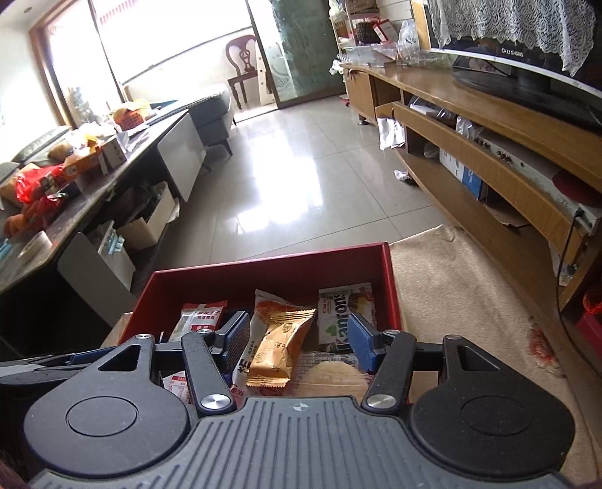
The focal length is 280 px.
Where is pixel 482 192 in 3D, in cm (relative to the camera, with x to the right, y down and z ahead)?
(43.7, -15.1, 56.3)

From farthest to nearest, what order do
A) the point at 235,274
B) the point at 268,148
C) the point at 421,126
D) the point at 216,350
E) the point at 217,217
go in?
1. the point at 268,148
2. the point at 217,217
3. the point at 421,126
4. the point at 235,274
5. the point at 216,350

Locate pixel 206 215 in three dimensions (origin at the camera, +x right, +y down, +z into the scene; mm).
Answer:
(-396, -162, 1118)

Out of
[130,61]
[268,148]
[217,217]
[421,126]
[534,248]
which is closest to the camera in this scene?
[534,248]

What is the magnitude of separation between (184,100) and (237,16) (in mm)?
1968

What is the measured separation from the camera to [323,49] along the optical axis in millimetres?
2106

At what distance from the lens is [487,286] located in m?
0.257

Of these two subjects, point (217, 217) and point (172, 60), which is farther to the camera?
point (172, 60)

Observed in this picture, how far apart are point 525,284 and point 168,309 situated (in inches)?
23.07

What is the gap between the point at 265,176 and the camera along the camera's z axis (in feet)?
4.097

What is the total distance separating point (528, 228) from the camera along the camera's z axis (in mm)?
482

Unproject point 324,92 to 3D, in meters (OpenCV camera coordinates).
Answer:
(0.210, -1.507, 2.302)

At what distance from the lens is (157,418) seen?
46 mm

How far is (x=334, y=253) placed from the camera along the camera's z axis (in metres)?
0.268

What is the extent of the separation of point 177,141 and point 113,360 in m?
1.213

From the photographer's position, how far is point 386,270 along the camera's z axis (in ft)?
0.768

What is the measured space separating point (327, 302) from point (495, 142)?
44.3cm

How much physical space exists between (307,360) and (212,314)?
4.50 inches

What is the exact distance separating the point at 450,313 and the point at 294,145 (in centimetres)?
139.9

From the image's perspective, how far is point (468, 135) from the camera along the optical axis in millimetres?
459

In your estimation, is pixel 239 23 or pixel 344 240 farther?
pixel 239 23

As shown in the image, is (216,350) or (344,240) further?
(344,240)

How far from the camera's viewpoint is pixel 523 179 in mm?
324
